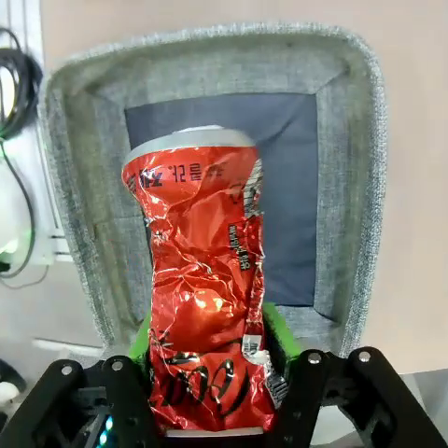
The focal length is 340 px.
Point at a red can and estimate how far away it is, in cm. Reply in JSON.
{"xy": [202, 299], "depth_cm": 11.9}
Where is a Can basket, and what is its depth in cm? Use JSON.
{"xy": [355, 122], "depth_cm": 22.1}
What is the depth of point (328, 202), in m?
0.28
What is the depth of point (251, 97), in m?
0.26
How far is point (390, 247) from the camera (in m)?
0.29
